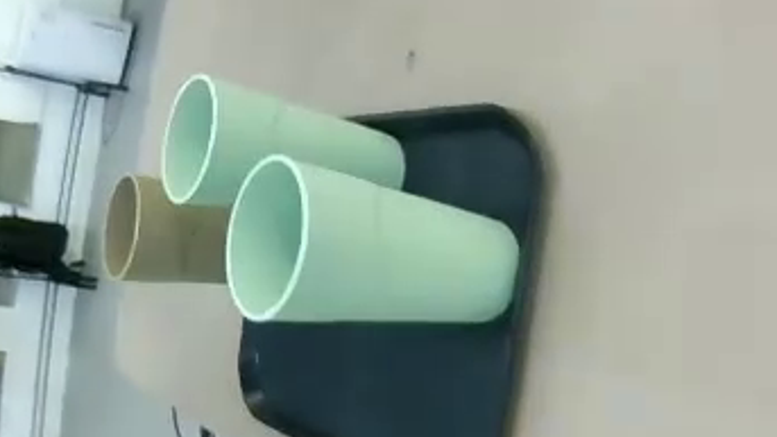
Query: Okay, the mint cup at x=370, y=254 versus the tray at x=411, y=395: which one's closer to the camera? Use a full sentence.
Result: Of the tray at x=411, y=395 and the mint cup at x=370, y=254, the one nearer the lens is the mint cup.
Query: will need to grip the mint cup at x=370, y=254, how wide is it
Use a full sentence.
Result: A gripper closing on the mint cup at x=370, y=254 needs an opening of about 7.4 cm.
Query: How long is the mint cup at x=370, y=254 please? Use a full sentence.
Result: Judging from the image, the mint cup at x=370, y=254 is about 17.2 cm long.
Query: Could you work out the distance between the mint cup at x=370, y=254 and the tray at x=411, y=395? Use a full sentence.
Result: Measured point to point, the mint cup at x=370, y=254 and the tray at x=411, y=395 are 17.7 cm apart.
